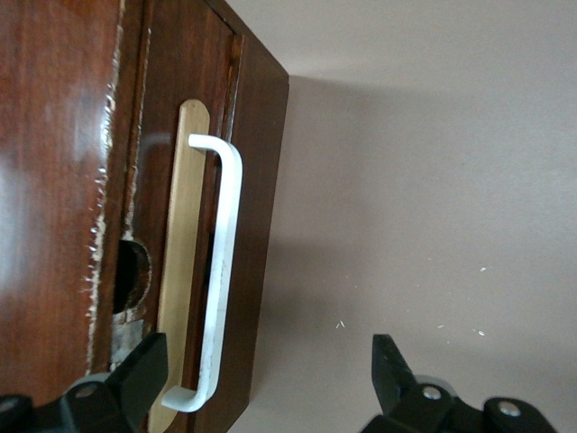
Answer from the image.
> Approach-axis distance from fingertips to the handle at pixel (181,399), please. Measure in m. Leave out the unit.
0.041
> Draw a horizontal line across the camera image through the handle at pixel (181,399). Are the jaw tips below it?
No
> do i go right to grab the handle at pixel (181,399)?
No
